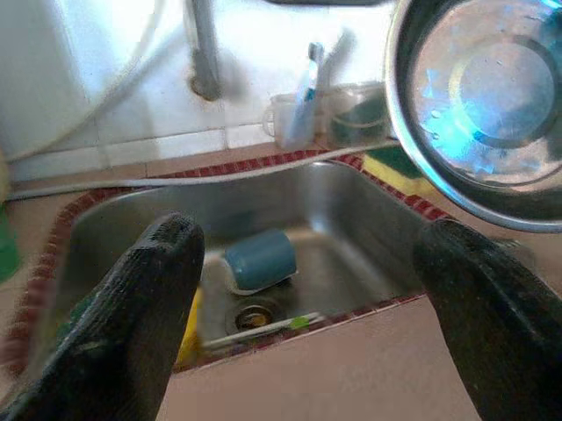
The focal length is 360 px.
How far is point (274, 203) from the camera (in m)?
0.570
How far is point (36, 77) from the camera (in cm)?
45.8
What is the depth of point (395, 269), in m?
0.470
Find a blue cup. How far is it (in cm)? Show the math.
Position in the image: (259, 259)
Endpoints: (232, 273), (293, 247)
Apparent span = sqrt((293 - 232)^2 + (273 - 247)^2) = 66 px
Real span: about 9.2 cm
Depth = focal length * real span / apparent span = 360 * 9.2 / 66 = 50.2 cm
